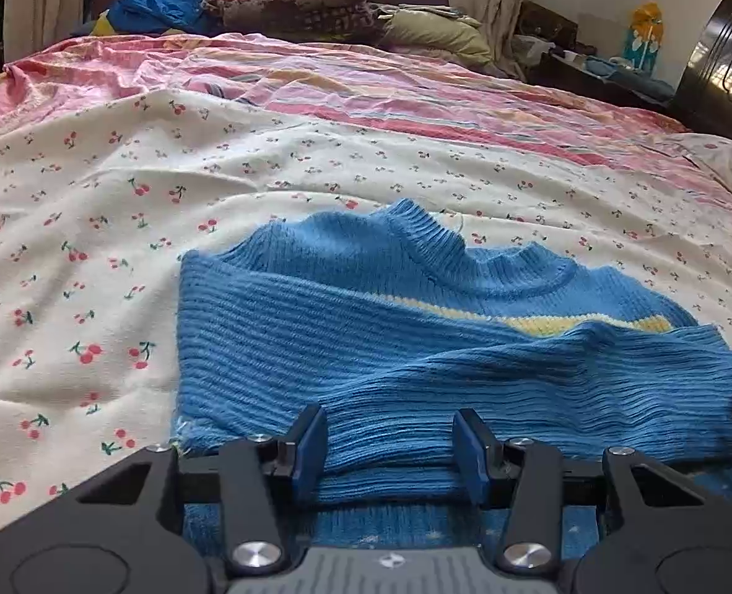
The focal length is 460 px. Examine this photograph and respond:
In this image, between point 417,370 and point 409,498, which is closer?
point 409,498

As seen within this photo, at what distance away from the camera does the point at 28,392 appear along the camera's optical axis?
16.5 cm

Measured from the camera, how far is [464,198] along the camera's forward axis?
403 mm

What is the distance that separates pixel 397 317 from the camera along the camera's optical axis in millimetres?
211

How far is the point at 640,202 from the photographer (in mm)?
532

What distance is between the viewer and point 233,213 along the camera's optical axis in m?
0.308

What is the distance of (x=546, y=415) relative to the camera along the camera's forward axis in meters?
0.183

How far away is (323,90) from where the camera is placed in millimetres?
606

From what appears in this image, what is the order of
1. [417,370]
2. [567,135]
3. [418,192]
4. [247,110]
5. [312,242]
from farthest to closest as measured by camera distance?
[567,135] > [247,110] > [418,192] > [312,242] > [417,370]

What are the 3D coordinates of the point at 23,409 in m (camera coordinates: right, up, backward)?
(-0.152, -0.048, -0.158)

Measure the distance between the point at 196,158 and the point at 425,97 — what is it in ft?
1.415

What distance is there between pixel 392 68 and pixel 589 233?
0.549 m

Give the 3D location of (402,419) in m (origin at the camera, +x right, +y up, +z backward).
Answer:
(0.013, -0.046, -0.168)

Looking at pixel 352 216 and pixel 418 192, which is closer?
pixel 352 216

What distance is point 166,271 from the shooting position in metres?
0.243

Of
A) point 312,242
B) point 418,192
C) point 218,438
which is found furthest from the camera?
point 418,192

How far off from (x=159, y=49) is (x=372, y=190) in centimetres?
69.8

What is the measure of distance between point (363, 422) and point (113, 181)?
0.252 meters

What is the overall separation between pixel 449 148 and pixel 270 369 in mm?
415

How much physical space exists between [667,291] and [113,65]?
91.6cm

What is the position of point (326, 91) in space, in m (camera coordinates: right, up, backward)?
(-0.058, 0.293, -0.611)

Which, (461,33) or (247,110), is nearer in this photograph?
(247,110)

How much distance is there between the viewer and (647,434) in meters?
0.179
